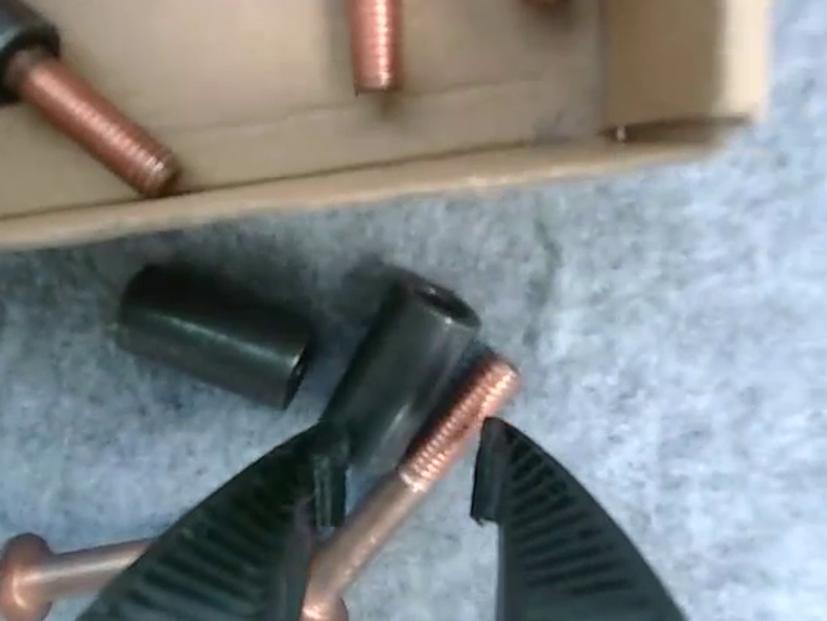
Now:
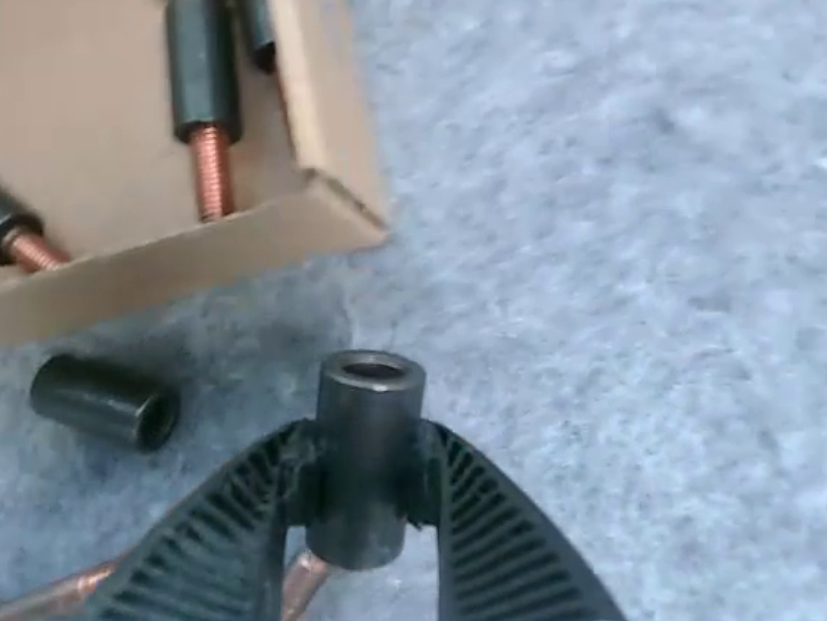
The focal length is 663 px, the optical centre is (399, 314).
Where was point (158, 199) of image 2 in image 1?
[261, 23]
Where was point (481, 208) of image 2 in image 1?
[782, 114]
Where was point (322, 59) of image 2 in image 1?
out of view
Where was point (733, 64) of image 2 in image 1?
out of view
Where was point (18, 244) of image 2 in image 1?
[39, 82]
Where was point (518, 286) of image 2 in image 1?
[807, 237]
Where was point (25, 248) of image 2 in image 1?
[49, 89]
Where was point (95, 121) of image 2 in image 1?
out of view
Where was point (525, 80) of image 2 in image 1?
out of view
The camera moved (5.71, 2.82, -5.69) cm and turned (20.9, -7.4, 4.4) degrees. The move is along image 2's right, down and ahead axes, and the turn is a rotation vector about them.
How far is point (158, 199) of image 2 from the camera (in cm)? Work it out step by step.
In image 1: (261, 23)
Lens distortion: small
Without the rotation = (261, 23) rotated by (-20.9, 7.4, -4.4) degrees = (346, 291)
Parallax in x = 346 - 158 = 188 px
Pixels from centre = 346 - 399 = -53 px
Depth = (focal length · move right - pixels from centre · move ahead) / parallax = (663 · 5.71 - (-53) · (-5.69)) / 188 = (3785.73 - 301.57) / 188 = 3484.16 / 188 = 18.5 cm
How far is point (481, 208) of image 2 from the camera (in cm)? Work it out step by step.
In image 1: (782, 114)
Lens distortion: small
Without the rotation = (782, 114) rotated by (-20.9, 7.4, -4.4) degrees = (874, 323)
Parallax in x = 874 - 481 = 393 px
Pixels from centre = 874 - 399 = 475 px
Depth = (focal length · move right - pixels from centre · move ahead) / parallax = (663 · 5.71 - 475 · (-5.69)) / 393 = (3785.73 - (-2702.75)) / 393 = 6488.48 / 393 = 16.5 cm
